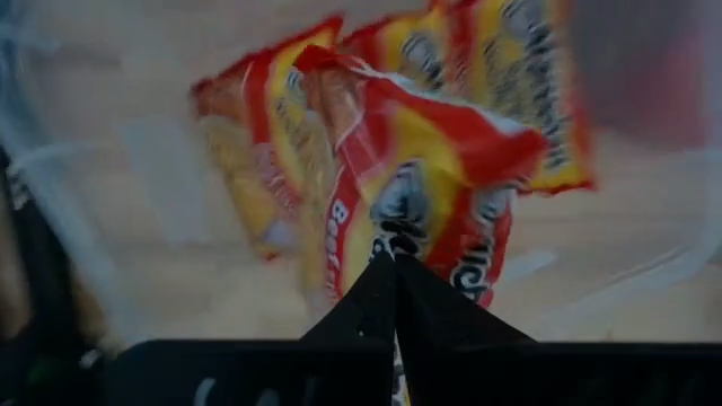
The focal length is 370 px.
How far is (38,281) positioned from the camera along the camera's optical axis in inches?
9.80

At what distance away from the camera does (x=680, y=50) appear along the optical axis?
0.293m

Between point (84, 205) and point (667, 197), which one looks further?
point (667, 197)

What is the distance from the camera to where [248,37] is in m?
0.237

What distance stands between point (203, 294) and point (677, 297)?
0.445m

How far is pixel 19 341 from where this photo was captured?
0.245m

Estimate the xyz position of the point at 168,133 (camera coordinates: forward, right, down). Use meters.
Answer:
(0.245, -0.131, -0.049)

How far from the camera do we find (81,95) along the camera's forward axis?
22.8 centimetres

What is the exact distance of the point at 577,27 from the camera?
0.271 metres

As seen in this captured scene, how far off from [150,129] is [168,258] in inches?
3.69

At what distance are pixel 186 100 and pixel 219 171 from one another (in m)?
0.051

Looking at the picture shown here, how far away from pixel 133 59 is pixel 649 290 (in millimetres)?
475

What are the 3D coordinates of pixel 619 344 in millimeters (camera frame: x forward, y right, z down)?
(36, 26, 14)

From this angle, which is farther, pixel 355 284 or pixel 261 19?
pixel 261 19

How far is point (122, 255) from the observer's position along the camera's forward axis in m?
0.260

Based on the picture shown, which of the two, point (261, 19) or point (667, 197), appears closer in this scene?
point (261, 19)

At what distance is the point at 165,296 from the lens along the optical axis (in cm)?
27.5

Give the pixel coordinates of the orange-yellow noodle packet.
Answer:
(417, 169)
